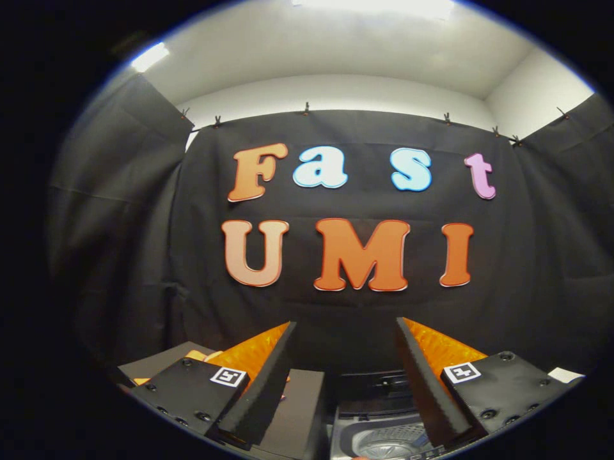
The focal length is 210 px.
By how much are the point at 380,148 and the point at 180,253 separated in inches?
45.81

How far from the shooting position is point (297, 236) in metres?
0.862

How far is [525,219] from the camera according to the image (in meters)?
0.683

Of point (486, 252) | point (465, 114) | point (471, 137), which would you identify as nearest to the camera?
point (486, 252)

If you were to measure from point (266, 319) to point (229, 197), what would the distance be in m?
0.668

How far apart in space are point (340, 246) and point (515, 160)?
1355 millimetres

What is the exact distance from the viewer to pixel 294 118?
1074 millimetres

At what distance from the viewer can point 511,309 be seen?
61.0 cm

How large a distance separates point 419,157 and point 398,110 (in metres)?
0.631

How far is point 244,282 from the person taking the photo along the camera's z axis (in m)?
0.877

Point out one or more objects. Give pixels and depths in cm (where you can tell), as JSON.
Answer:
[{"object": "washing machine", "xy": [379, 434]}, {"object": "bright ceiling", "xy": [373, 38]}, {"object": "pale wall", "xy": [341, 96], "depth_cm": 122.0}, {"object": "flat dark slab", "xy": [300, 409]}]

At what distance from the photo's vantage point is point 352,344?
741 mm

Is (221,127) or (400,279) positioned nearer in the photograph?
(400,279)

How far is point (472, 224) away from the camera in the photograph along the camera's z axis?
0.747 m

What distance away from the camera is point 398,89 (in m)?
1.217

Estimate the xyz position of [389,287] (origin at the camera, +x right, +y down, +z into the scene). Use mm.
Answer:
(316, 262, 746)

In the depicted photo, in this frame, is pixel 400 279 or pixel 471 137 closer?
pixel 400 279

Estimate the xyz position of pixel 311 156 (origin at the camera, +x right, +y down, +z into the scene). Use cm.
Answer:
(1.1, -40.9, 96.9)
